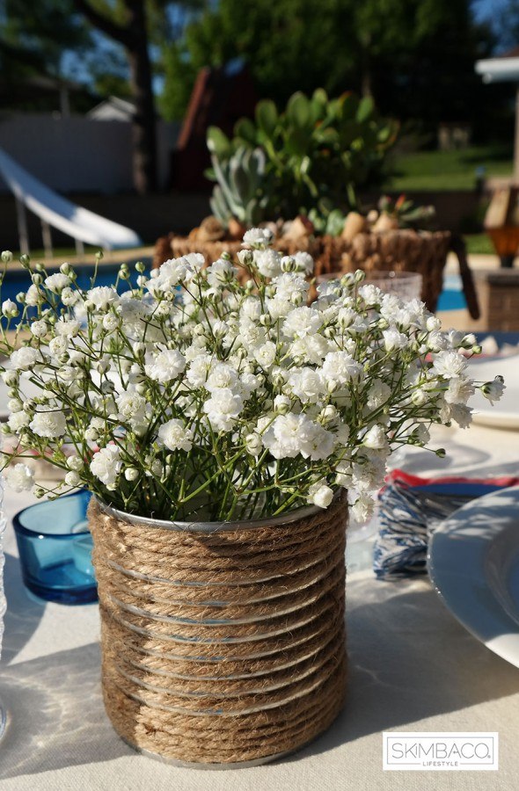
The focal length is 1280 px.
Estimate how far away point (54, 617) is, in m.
0.74
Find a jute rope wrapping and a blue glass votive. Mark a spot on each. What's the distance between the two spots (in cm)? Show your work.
Jute rope wrapping: pixel (221, 632), depth ≈ 62.7 cm
Blue glass votive: pixel (57, 549), depth ≈ 75.7 cm
Offset across the image ≈ 10.4 cm
Depth offset = 75.7 − 62.7 = 13.0 cm
Distance = √(offset across the image² + depth offset²) = √(10.4² + 13.0²) = 16.6 cm
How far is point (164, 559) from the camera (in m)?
0.62
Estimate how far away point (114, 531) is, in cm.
63.5
